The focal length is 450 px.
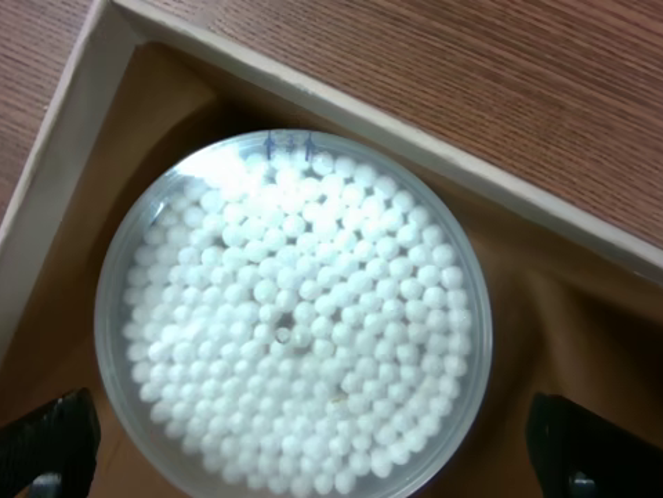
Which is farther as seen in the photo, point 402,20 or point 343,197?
point 402,20

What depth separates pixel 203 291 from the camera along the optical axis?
91mm

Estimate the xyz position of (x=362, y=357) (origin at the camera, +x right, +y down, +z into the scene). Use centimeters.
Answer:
(0.6, 2.2, 9.0)

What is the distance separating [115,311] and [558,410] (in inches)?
3.53

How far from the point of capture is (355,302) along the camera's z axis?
0.291 ft

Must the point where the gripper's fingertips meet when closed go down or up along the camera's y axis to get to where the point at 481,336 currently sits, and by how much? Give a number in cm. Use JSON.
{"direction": "up", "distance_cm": 1.8}

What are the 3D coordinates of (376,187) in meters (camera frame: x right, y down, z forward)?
(0.008, -0.012, 0.085)

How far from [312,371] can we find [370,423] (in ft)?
0.052

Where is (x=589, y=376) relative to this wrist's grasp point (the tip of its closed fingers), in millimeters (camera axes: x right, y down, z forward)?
(95, 11, 67)

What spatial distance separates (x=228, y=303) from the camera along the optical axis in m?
0.091

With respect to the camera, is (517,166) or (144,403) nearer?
(144,403)

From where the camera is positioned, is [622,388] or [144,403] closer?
[144,403]

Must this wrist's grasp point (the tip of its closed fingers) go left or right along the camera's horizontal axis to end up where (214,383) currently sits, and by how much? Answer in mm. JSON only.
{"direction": "left", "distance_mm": 22}

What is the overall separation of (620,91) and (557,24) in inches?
1.28

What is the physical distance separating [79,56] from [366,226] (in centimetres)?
5.5

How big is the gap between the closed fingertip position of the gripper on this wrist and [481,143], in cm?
11.4

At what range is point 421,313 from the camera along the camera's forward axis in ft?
0.286

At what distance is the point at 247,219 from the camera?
8.8cm

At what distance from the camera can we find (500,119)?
161 millimetres

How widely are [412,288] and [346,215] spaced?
1.9 centimetres

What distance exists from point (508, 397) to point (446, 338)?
0.317ft

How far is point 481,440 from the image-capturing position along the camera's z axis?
16.7cm

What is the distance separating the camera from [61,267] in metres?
0.084

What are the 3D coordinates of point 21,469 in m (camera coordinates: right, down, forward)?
(-0.048, 0.034, 0.069)

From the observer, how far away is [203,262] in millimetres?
90
